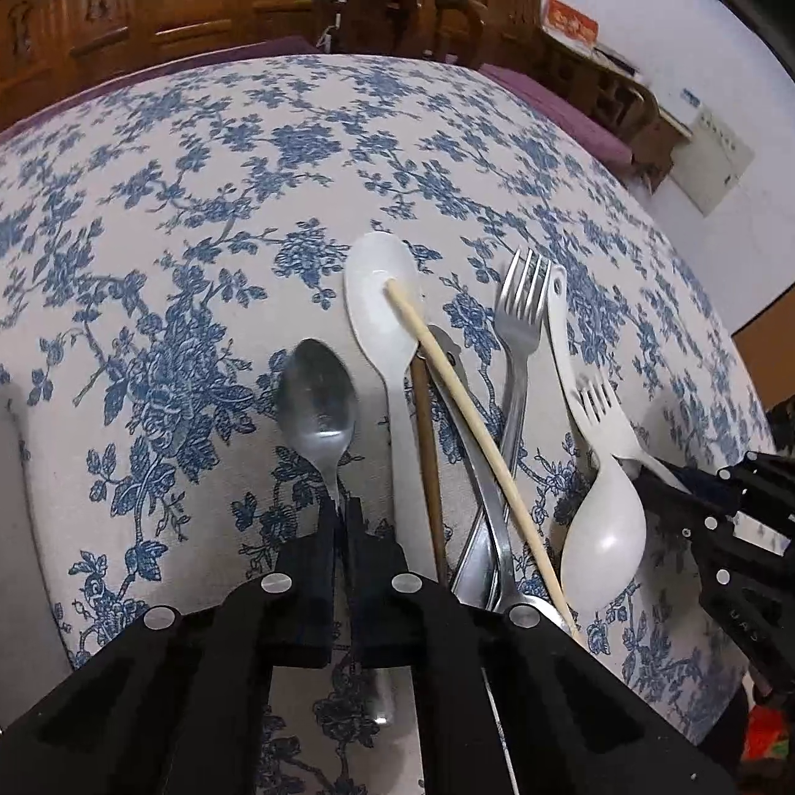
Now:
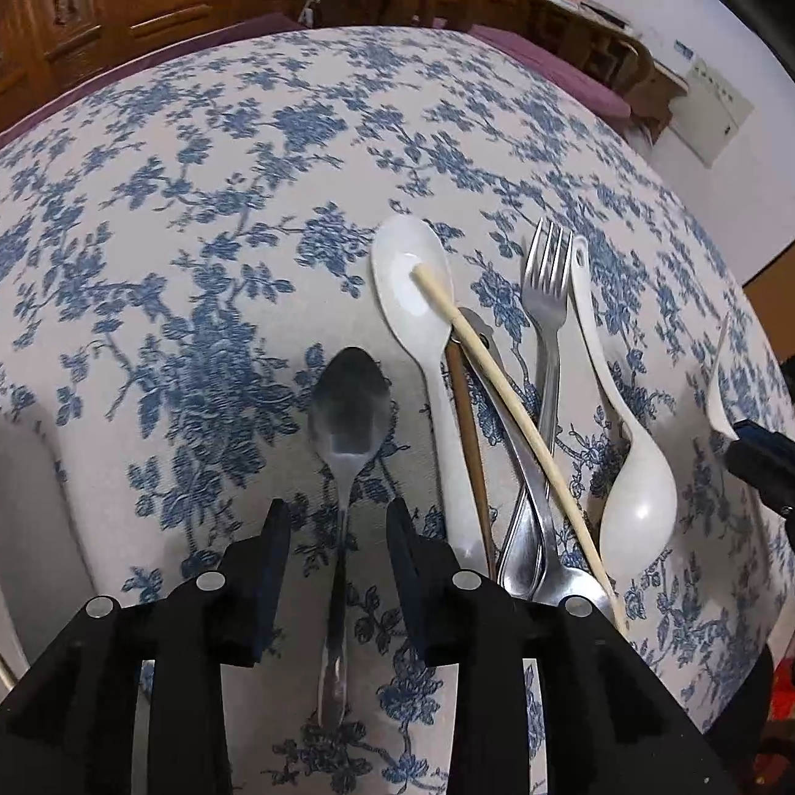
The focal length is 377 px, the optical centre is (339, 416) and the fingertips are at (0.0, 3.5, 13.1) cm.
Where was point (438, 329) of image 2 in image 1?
[405, 345]
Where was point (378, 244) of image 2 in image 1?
[353, 258]
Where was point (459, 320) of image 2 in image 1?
[425, 336]
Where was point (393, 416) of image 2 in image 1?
[353, 422]
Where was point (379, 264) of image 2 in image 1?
[352, 278]
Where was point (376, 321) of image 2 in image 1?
[344, 333]
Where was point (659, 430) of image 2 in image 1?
[631, 461]
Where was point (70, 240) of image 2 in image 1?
[64, 231]
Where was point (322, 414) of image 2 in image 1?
[280, 417]
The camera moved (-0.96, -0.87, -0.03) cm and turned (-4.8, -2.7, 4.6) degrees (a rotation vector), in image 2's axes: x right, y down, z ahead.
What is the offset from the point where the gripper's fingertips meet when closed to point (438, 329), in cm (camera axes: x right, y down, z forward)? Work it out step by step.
Same point in image 1: (405, 345)
Lens distortion: too large to triangulate
Estimated depth ~ 14.7 cm
Right of the camera ~ 4.0 cm
Down from the camera ~ -3.5 cm
From the fingertips = (right, down, depth) - fingertips = (4.0, -3.5, 14.7) - (0.0, 3.5, 13.1) = (4.0, -7.0, 1.6) cm
Is that point where the fingertips would close? no
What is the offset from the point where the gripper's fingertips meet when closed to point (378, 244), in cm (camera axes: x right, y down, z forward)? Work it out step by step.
Same point in image 1: (353, 258)
Lens distortion: too large to triangulate
Estimated depth ~ 14.5 cm
Right of the camera ~ 1.6 cm
Down from the camera ~ -7.2 cm
From the fingertips = (right, down, depth) - fingertips = (1.6, -7.2, 14.5) - (0.0, 3.5, 13.1) = (1.6, -10.7, 1.4) cm
Is that point where the fingertips would close? no
